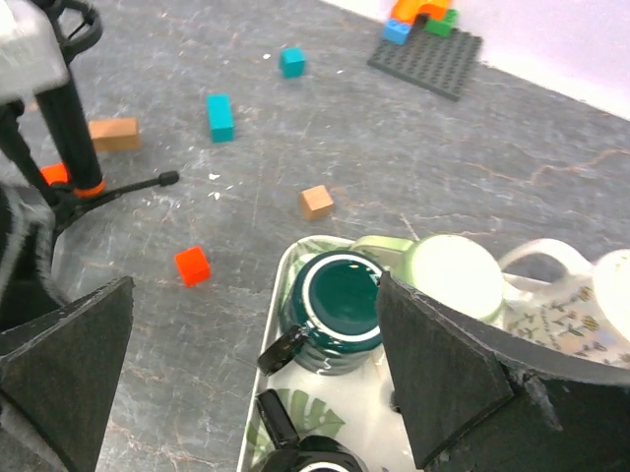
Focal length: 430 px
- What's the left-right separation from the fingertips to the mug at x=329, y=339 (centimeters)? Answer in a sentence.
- In the left-right direction, the mug at x=329, y=339 is displaced from the claw by 5.2 centimeters right.
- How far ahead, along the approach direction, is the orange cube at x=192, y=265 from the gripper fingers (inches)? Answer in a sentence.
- Along the gripper's pointing direction, the orange cube at x=192, y=265 lies ahead of the fingertips by 5.8 inches.
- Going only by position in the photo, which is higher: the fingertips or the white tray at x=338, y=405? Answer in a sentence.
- In the photo, the fingertips appear higher than the white tray at x=338, y=405.
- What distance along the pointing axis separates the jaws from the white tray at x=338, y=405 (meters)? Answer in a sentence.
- The axial distance from the jaws to the white tray at x=338, y=405 is 0.037 meters.
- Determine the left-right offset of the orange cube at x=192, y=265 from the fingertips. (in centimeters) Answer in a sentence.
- To be in line with the orange cube at x=192, y=265, the fingertips should slide 6.0 centimeters left.
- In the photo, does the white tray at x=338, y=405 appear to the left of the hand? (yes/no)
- No.
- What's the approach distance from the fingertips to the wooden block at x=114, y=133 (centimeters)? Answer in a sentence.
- The remaining forward travel before the fingers are even with the wooden block at x=114, y=133 is 29.5 centimeters.
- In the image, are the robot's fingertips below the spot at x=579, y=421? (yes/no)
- No.
